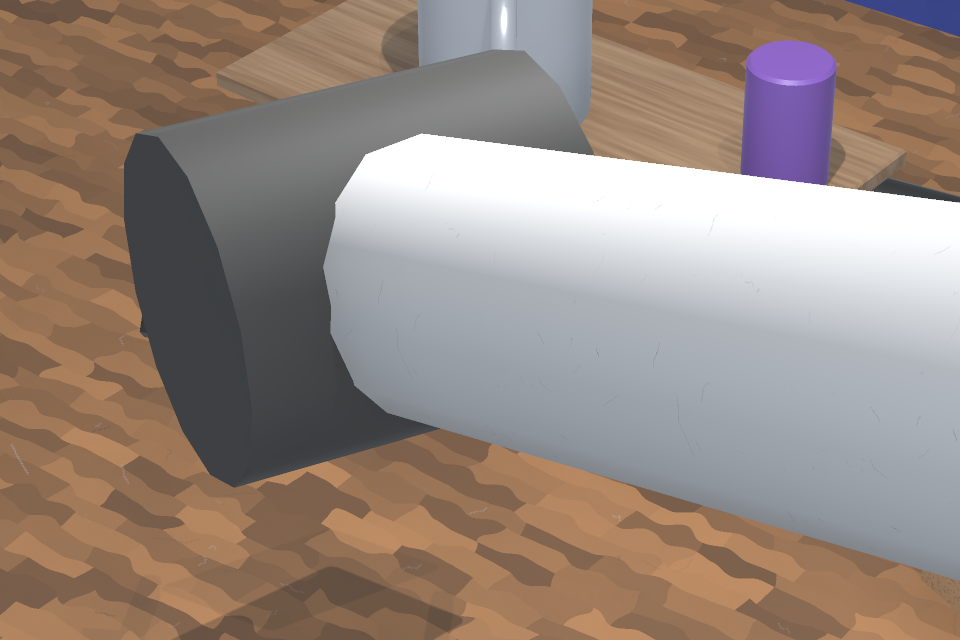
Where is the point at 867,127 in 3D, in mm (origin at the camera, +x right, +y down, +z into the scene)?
(184, -91, 1287)

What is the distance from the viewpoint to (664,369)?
0.489 m

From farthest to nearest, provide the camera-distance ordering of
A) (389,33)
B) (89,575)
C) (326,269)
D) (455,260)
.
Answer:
(389,33) > (89,575) > (326,269) > (455,260)

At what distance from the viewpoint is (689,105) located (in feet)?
3.523

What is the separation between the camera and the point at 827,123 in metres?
1.003

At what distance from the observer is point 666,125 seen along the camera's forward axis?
1061 mm

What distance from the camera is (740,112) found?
3.507ft

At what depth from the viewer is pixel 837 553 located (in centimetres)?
102.4

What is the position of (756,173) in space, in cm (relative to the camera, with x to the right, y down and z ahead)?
(10.3, -5.5, 101.2)

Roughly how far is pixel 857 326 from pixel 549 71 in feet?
1.952

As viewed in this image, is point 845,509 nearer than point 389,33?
Yes

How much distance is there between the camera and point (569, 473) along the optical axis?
1066mm

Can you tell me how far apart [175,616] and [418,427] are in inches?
15.45

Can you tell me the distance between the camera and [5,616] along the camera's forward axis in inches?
39.26

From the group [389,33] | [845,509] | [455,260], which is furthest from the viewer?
[389,33]

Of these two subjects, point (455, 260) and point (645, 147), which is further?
point (645, 147)

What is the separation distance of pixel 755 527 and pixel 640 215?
54.1 centimetres

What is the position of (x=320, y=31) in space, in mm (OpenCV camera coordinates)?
(-66, -120, 1127)

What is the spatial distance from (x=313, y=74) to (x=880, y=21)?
391 mm

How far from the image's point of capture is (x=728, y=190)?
0.505 metres

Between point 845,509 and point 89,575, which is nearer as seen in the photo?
point 845,509

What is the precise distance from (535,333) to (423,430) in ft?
0.374

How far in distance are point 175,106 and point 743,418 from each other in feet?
2.844
